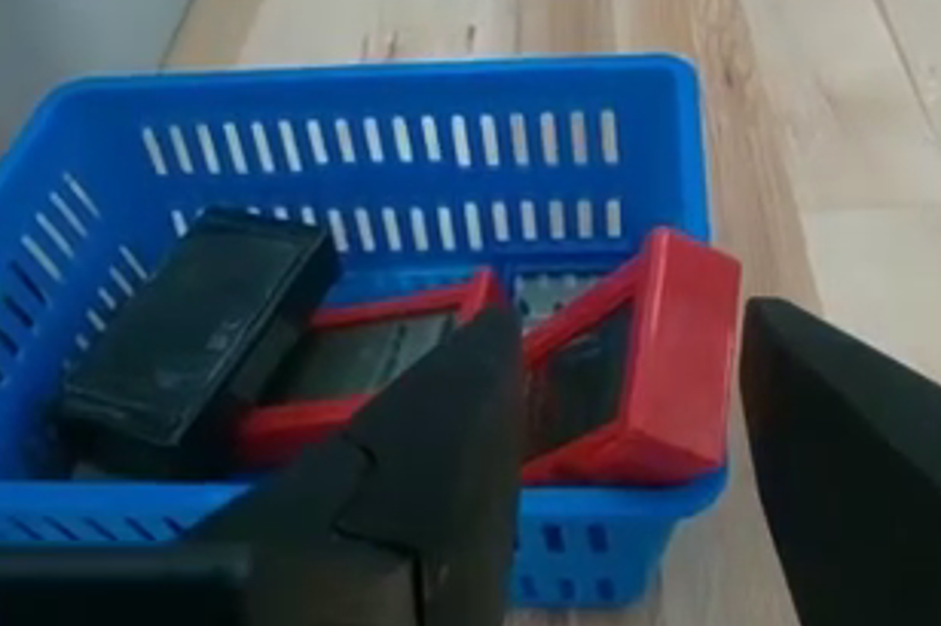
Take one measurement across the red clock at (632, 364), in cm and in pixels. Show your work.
Actual size ≈ 3.4 cm
Edges: (632, 264), (632, 484)
Size in pixels = 484 - 264 = 220 px
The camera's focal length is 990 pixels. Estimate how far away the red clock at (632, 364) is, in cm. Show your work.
Depth = focal length * actual size / size in pixels = 990 * 3.4 / 220 = 15.3 cm
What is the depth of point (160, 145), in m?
0.24
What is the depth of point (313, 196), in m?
0.24
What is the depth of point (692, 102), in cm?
21.4
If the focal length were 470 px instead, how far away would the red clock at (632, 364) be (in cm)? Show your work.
Depth = focal length * actual size / size in pixels = 470 * 3.4 / 220 = 7.3 cm
